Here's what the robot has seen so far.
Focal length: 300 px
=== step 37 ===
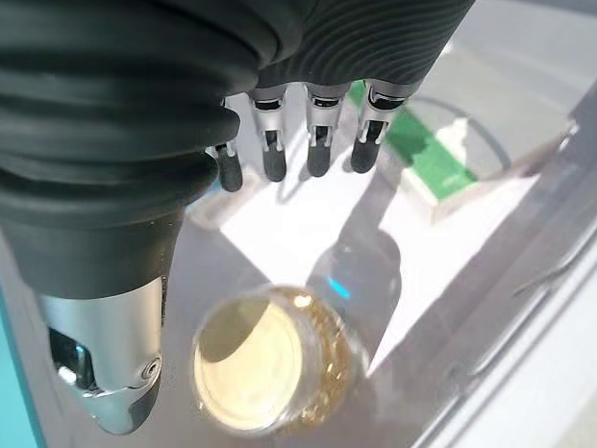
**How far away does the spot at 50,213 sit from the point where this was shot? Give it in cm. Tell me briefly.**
4.7 cm, roughly.

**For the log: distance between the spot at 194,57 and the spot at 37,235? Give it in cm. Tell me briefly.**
Straight line: 4.0 cm.

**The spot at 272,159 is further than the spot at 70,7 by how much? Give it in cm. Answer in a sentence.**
It's 10.4 cm deeper.

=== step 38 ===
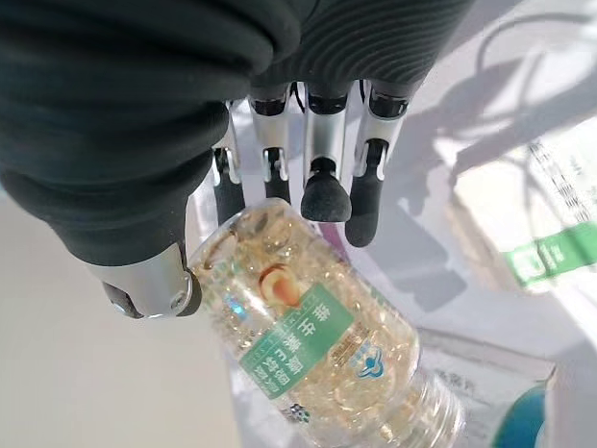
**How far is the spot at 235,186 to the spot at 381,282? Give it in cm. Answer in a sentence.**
I'd say 19.6 cm.

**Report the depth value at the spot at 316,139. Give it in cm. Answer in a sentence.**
I'd say 12.7 cm.

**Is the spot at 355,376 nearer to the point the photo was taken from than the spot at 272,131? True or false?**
True

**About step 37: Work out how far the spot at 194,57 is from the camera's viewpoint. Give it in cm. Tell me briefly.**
Estimated at 4.7 cm.

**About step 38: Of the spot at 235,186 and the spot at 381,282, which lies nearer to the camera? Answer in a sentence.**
It looks like the spot at 235,186 is nearer.

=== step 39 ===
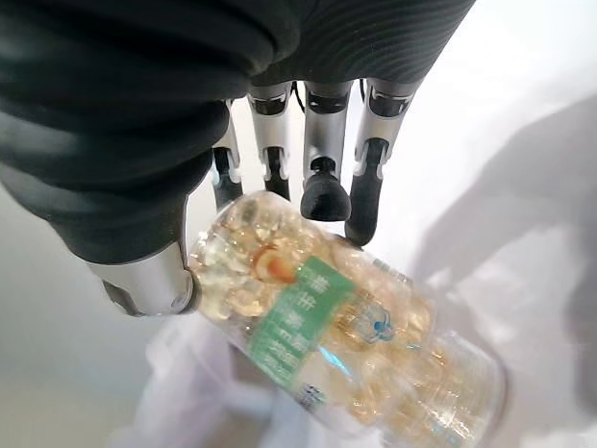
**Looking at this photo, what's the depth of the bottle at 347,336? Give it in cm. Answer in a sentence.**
I'd estimate 9.0 cm.

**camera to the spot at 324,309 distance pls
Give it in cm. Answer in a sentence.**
It's roughly 9.0 cm from the lens.

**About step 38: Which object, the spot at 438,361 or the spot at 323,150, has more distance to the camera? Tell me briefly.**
The spot at 438,361, by depth.

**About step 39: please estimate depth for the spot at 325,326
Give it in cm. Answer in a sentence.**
I'd say 9.0 cm.

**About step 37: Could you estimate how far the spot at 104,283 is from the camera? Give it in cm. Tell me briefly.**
Depth: 5.7 cm.

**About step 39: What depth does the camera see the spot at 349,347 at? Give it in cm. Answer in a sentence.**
The spot at 349,347 sits about 9.0 cm away.

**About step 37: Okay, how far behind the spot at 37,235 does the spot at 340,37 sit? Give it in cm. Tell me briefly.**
2.2 cm farther.

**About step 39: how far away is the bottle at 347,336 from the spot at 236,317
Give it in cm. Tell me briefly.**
3.5 cm or so.

